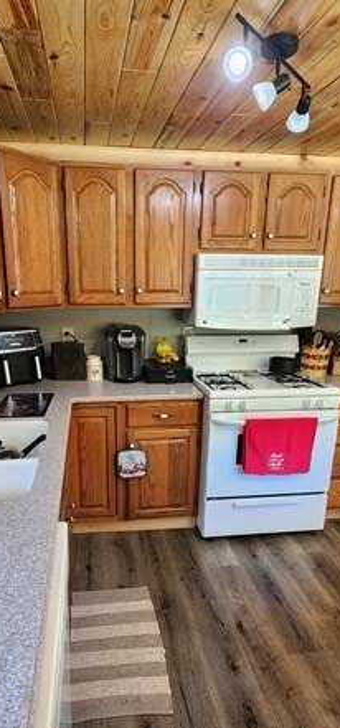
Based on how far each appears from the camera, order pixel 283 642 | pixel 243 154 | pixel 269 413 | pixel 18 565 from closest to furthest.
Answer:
pixel 18 565 < pixel 283 642 < pixel 269 413 < pixel 243 154

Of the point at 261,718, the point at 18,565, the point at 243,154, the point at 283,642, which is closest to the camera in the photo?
the point at 18,565

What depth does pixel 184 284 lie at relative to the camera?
278cm

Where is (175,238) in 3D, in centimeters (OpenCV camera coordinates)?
(3, -71, 272)

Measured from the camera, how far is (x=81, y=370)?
111 inches

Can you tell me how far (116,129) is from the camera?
259cm

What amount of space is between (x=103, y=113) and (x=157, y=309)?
3.78 feet

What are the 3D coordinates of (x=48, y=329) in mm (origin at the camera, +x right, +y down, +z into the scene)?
(-791, -215, 2977)

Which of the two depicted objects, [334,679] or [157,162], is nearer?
[334,679]

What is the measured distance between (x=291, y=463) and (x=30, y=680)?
211 cm

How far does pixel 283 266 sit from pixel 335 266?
39cm

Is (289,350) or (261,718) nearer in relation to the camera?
(261,718)

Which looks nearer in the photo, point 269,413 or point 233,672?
point 233,672

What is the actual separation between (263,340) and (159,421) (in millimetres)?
963

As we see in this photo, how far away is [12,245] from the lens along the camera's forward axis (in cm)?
234

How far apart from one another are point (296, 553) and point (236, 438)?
78 centimetres

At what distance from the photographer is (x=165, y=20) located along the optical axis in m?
1.54

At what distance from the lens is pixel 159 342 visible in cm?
304

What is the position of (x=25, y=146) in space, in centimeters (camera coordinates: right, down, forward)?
(-87, -129, 286)

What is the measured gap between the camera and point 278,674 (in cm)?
175

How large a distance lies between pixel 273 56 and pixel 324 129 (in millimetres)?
1043

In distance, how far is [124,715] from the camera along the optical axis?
5.02ft

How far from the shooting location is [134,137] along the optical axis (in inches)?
108
